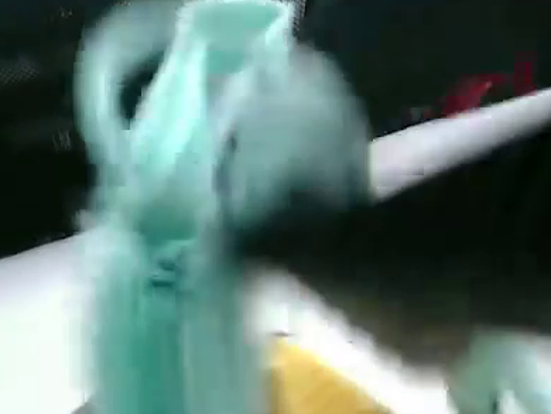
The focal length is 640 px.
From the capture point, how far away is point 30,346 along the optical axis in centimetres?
37.9

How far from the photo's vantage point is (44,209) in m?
0.617

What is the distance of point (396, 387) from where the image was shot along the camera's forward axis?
0.323 meters

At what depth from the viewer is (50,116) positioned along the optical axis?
563 mm

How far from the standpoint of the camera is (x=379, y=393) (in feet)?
1.050

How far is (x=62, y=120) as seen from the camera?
0.572 metres

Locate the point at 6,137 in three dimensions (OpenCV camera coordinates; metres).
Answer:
(-0.238, -0.061, 0.558)

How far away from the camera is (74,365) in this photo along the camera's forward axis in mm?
361

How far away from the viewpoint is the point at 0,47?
1.594ft

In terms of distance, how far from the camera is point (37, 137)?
1.874ft

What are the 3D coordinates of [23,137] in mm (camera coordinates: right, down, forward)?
(-226, -62, 565)

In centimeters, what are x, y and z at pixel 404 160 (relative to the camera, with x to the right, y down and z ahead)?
(10.7, -3.9, 54.0)
